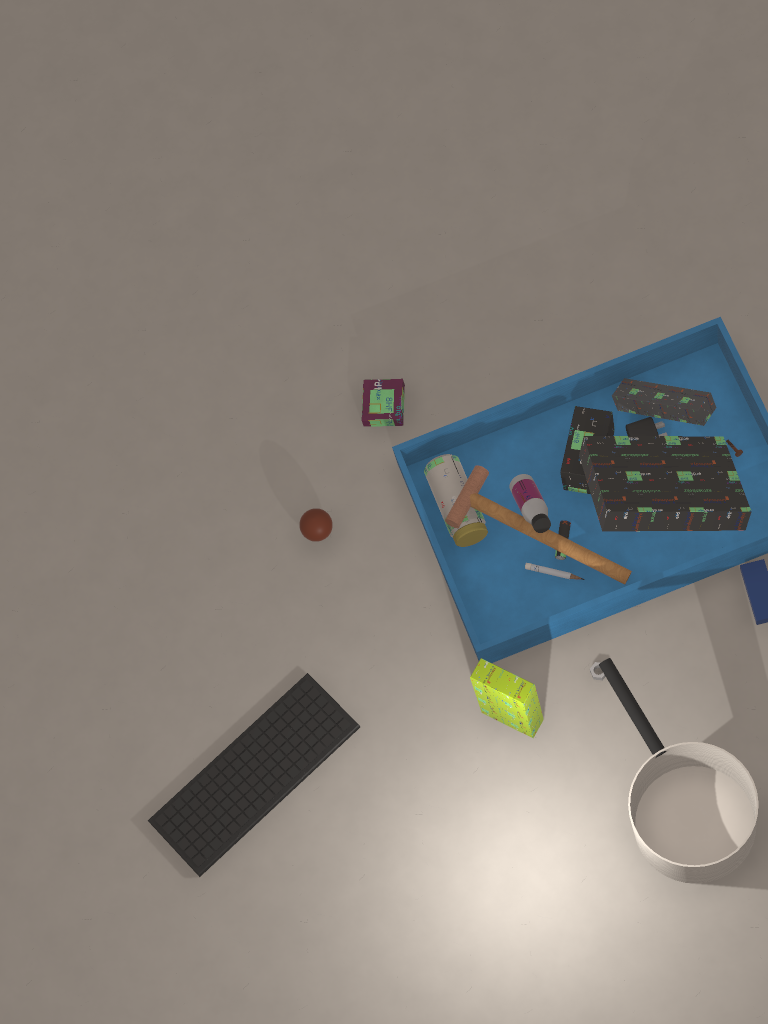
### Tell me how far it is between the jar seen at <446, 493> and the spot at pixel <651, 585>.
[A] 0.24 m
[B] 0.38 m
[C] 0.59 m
[B]

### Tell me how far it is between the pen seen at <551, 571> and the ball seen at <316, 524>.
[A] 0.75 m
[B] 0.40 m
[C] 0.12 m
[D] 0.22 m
[B]

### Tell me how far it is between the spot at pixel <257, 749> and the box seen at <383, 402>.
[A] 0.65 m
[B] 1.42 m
[A]

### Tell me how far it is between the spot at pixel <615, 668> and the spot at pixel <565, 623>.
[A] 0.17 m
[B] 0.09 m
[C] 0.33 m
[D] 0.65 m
[A]

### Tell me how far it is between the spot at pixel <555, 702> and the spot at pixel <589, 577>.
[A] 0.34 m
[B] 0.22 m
[B]

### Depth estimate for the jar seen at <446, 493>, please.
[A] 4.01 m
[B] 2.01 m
[A]

